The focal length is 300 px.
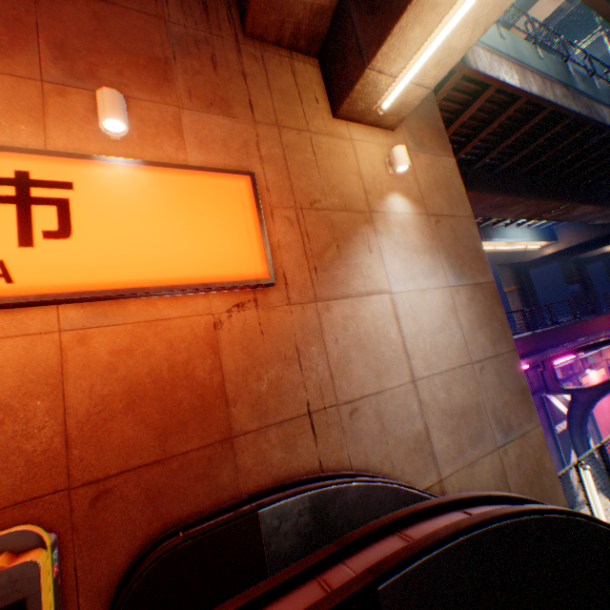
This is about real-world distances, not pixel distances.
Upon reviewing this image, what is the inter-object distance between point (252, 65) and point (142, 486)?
6.22m

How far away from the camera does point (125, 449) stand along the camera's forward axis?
10.1ft

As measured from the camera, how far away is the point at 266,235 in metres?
4.19

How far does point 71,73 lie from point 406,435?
6611 millimetres

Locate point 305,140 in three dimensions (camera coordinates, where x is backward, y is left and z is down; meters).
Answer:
(-5.21, -0.01, -2.81)

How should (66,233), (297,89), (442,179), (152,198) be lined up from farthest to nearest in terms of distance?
(442,179)
(297,89)
(152,198)
(66,233)

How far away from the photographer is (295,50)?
5.60 meters

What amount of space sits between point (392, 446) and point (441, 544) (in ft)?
10.0

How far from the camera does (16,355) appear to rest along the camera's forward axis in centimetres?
290

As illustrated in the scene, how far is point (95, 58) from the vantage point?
13.0 feet

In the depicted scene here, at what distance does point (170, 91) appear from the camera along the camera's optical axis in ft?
14.1

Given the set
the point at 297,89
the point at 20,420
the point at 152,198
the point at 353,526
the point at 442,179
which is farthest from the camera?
the point at 442,179

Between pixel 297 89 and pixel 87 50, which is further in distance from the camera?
pixel 297 89

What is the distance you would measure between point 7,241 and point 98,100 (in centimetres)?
187

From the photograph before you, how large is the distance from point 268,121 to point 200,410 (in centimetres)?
447

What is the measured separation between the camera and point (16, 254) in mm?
2932

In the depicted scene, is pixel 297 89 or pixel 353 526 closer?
pixel 353 526

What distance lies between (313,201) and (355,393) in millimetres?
3066

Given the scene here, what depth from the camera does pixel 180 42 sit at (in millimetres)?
4586

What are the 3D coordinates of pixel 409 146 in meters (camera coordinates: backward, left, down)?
(-6.48, -2.22, -3.37)

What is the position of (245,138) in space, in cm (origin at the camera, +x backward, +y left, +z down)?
(-467, 91, -255)

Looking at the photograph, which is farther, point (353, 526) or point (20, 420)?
point (353, 526)

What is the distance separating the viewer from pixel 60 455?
9.39ft
